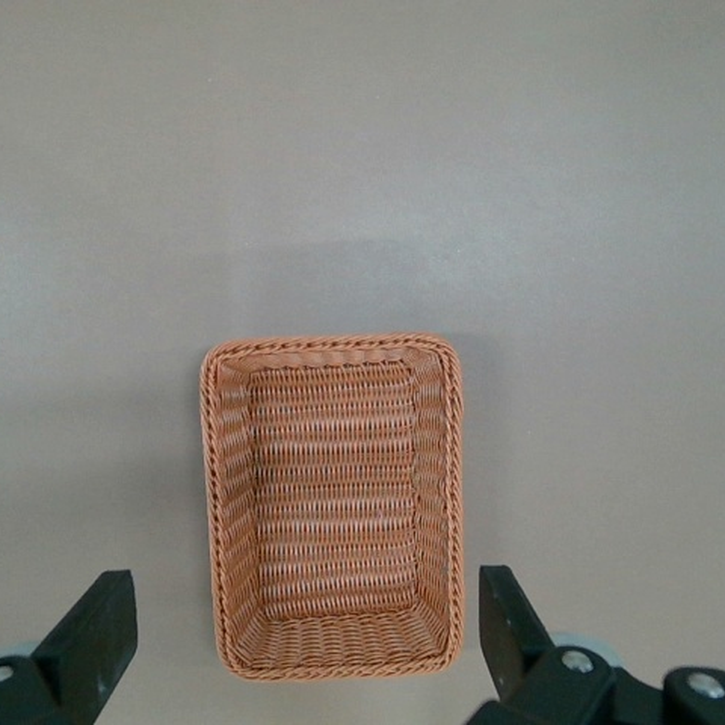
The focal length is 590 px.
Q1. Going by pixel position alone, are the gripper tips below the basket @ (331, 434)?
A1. Yes.

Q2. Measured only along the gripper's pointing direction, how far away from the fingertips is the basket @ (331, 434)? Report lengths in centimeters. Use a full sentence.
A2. The gripper's remaining advance to be level with the basket @ (331, 434) is 43.3 centimeters.

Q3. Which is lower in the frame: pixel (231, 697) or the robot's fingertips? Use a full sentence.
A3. Pixel (231, 697) is lower in the frame.

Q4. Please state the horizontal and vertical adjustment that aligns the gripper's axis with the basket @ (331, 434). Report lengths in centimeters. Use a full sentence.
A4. The sideways and vertical offset from the gripper's axis to the basket @ (331, 434) is 0.1 centimeters to the left and 6.2 centimeters down.

